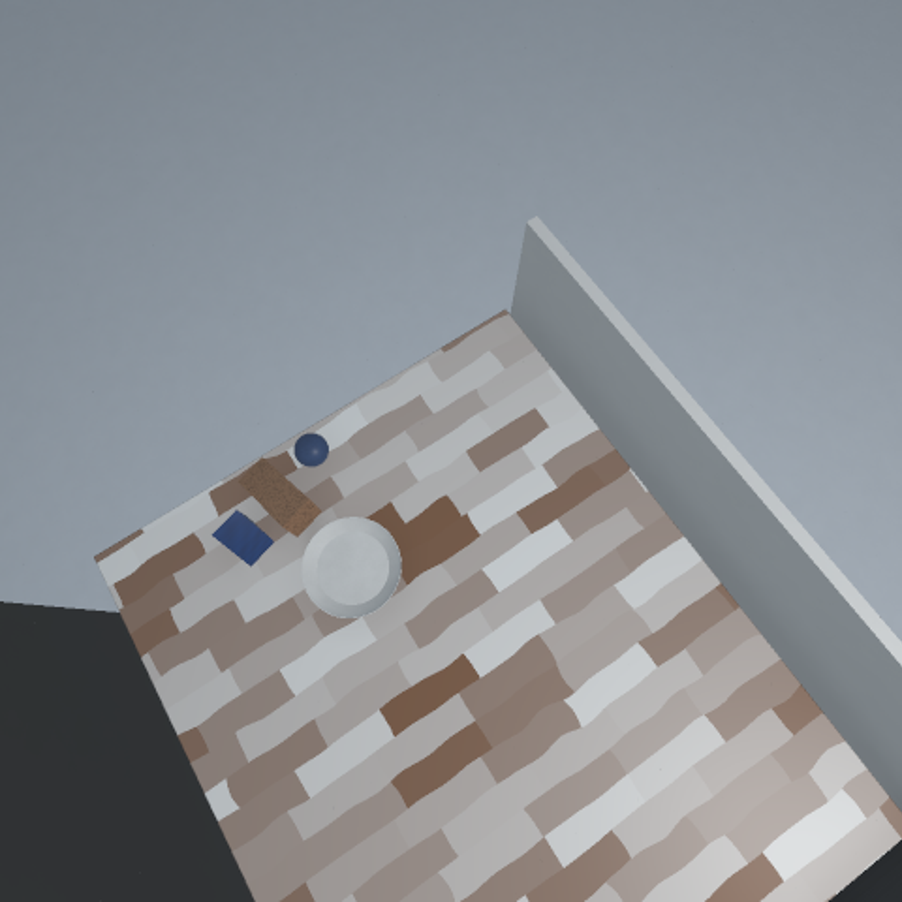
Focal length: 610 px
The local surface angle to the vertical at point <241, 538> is 51 deg.
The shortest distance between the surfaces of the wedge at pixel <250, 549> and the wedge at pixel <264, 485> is 3.0 cm.
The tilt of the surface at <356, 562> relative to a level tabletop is 0 deg.
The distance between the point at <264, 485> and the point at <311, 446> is 10.3 cm.
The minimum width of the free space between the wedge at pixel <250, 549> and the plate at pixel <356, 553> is 6.4 cm.
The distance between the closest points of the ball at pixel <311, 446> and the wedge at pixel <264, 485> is 3.5 cm.
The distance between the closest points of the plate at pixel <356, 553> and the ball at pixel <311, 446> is 9.9 cm.
